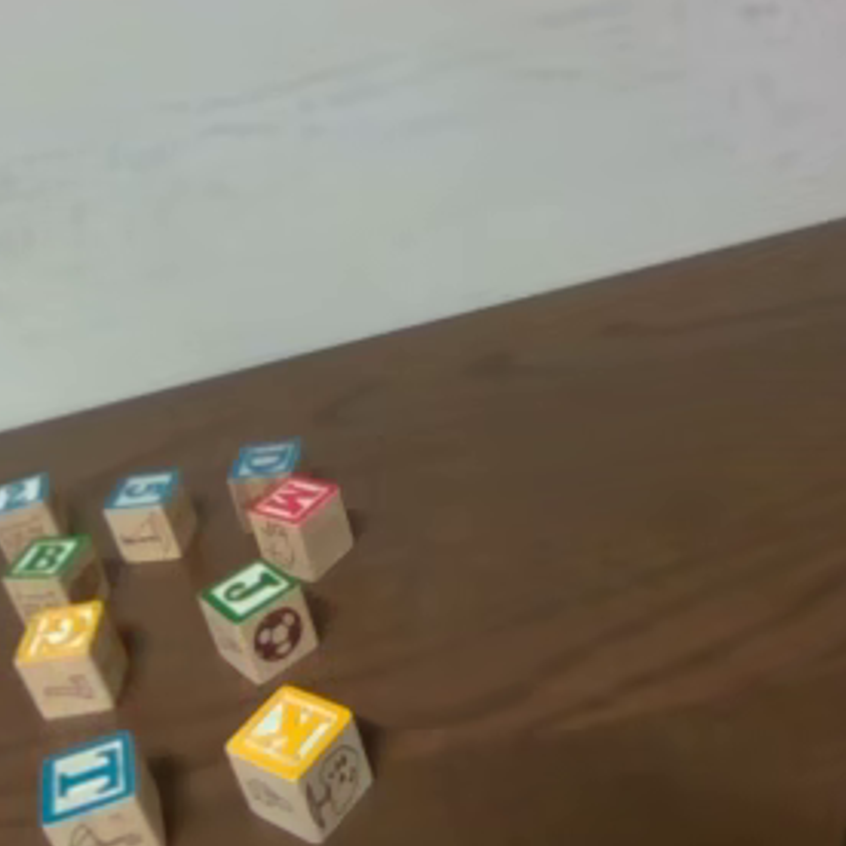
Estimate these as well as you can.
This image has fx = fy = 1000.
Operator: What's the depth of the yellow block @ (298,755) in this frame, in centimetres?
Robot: 29.3 cm
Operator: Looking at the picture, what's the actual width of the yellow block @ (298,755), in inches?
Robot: 1.6 in
